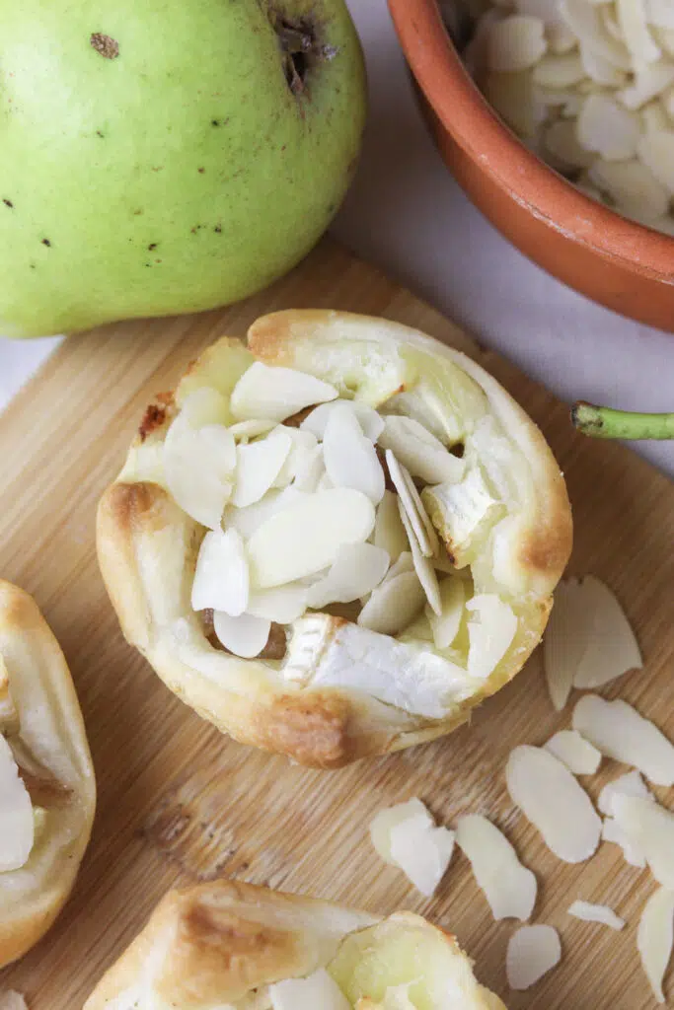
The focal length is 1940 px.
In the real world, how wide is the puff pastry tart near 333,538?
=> Approx. 68 mm
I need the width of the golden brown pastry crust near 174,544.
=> Approx. 65 mm
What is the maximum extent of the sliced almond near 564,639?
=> Approx. 20 mm
